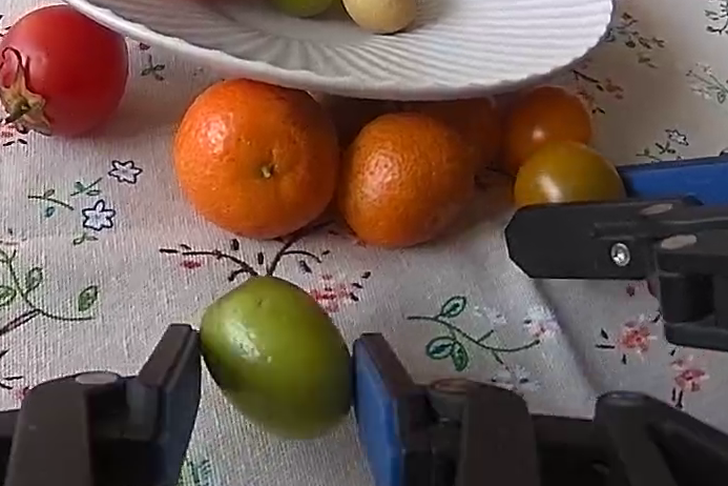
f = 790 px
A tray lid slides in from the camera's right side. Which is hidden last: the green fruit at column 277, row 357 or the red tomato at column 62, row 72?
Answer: The red tomato
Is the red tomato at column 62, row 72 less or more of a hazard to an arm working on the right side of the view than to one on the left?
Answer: Less
